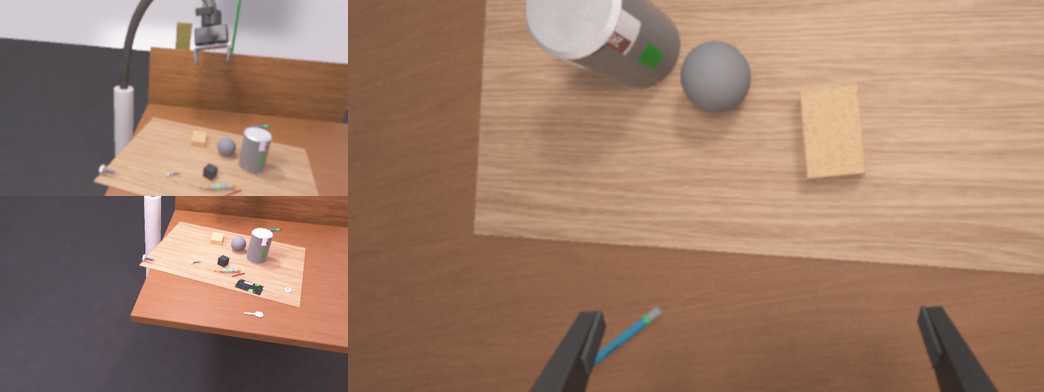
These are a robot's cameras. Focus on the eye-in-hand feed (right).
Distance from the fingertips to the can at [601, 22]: 9.8 inches.
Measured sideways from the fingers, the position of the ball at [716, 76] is 1.3 inches left.
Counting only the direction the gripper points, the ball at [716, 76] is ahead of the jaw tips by 9.5 inches.
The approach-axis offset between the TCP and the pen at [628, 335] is 6.9 inches.
